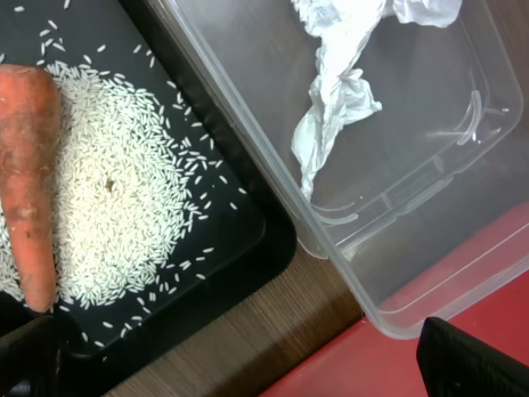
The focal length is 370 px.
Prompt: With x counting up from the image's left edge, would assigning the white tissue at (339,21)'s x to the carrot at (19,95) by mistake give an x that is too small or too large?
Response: Too large.

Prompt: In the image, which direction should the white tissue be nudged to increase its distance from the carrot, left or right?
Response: Right.

